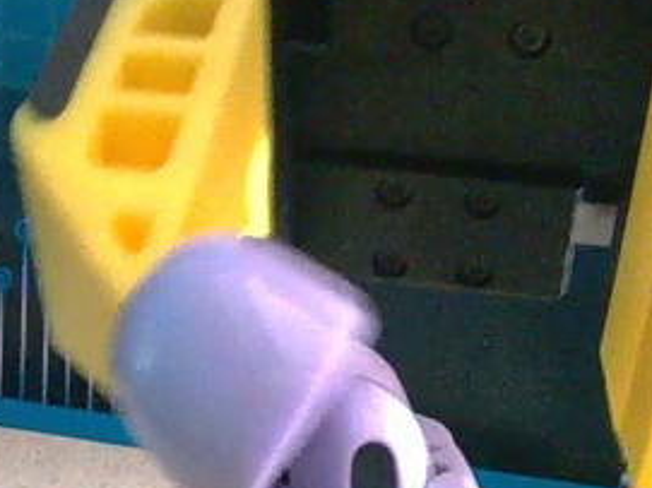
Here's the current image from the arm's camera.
Which of the two, the spot at pixel 590,104 or the spot at pixel 241,111, is further from the camera? Tell me briefly. -> The spot at pixel 590,104 is farther.
Which is closer: the spot at pixel 364,195, the spot at pixel 1,438? Tell me briefly. -> Going with the spot at pixel 364,195.
what is distance of the spot at pixel 597,32 to the camera
Tell me briefly. -> Roughly 147 millimeters from the viewpoint.
